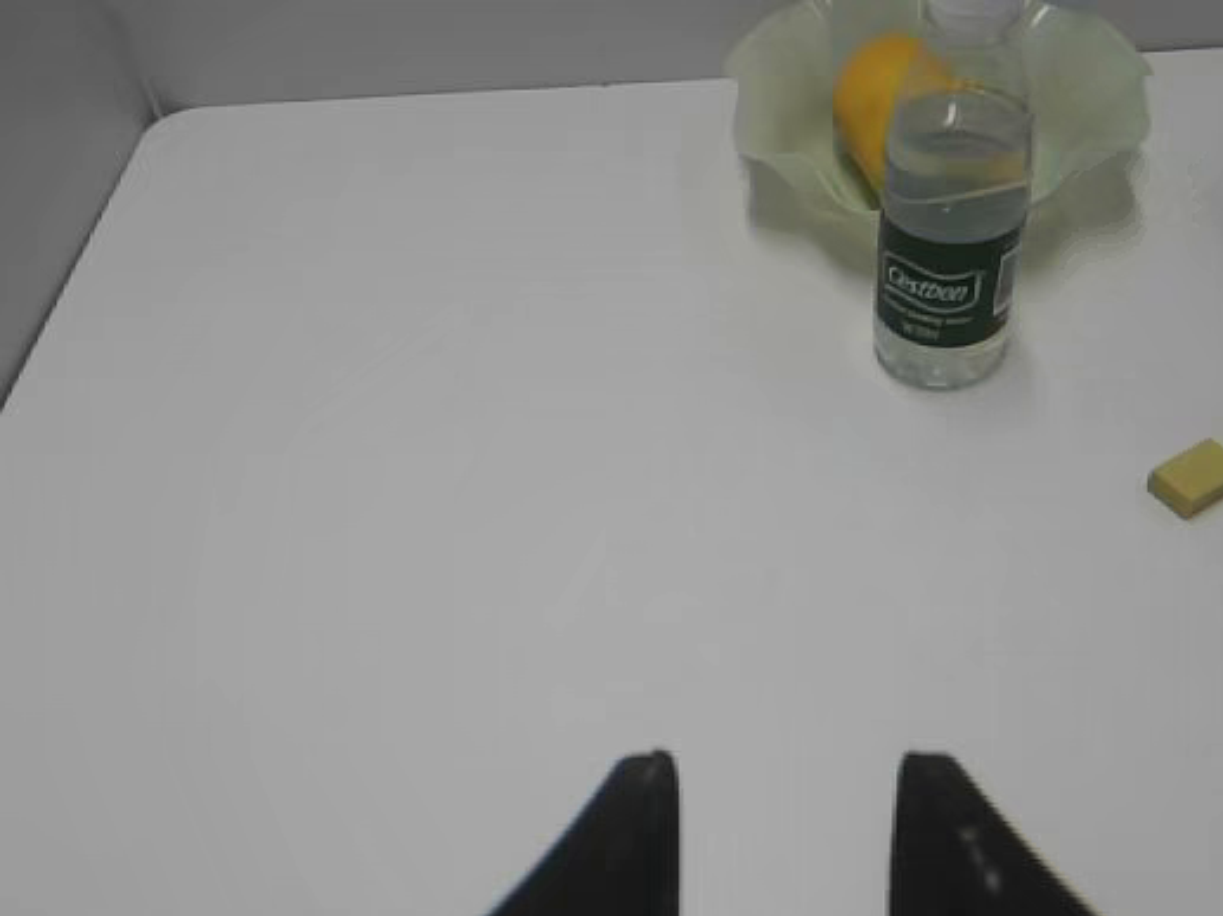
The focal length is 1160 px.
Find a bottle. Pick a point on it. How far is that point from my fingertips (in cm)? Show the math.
Where the fingertips would meet: at (778, 831), depth ≈ 12.0 cm
Bottle: at (959, 131), depth ≈ 42.5 cm
Ahead = object depth - fingertip depth = 42.5 - 12.0 = 30.5 cm
Right of the fingertips ≈ 7.1 cm
Down from the fingertips ≈ -17.5 cm
Straight-line distance = √(ahead² + right² + down²) = √(30.5² + 7.1² + (-17.5)²) = 35.9 cm
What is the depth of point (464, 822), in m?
0.375
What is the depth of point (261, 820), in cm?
37.7
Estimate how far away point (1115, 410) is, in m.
0.494
